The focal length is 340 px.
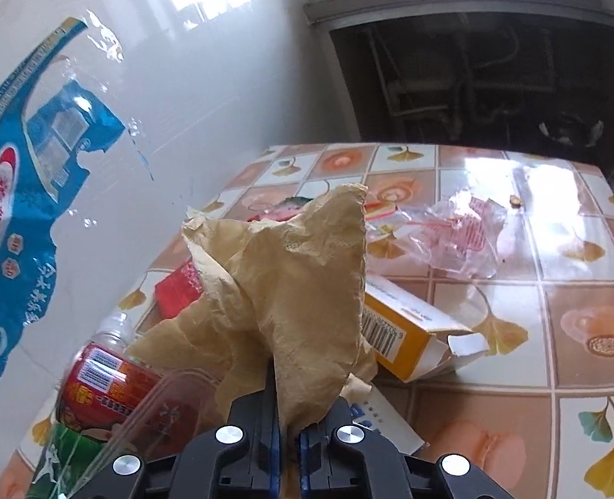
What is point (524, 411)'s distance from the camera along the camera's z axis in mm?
160

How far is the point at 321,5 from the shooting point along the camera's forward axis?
83.1 cm

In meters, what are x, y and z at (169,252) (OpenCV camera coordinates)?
(-0.192, 0.001, 0.446)

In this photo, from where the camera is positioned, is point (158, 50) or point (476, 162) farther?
point (158, 50)

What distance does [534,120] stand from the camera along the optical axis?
95.9 centimetres

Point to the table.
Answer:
(612, 420)

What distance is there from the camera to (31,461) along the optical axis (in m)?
0.21

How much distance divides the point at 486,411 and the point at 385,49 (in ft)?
4.82

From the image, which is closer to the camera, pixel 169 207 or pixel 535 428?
pixel 535 428

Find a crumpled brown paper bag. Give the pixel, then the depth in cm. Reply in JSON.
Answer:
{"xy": [290, 300], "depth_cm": 9.0}

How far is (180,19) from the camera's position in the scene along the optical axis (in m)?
0.48

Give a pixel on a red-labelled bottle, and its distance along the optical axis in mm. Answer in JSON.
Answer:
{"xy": [105, 377], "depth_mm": 162}

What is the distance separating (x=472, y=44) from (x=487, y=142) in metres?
0.43

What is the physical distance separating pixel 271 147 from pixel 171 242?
1.027ft

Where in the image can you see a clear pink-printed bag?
(459,235)

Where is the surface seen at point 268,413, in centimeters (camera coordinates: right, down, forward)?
(-1.0, 4.2, 7.9)

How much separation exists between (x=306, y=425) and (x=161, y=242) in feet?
1.55

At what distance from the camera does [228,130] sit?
62.0cm

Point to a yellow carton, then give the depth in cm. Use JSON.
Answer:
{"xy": [410, 328], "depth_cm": 16.3}

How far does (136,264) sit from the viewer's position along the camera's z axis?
1.469 feet

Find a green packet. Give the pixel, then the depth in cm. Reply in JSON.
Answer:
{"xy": [61, 458], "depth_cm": 15.0}

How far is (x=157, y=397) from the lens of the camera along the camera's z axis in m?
0.17

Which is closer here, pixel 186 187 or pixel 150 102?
pixel 150 102
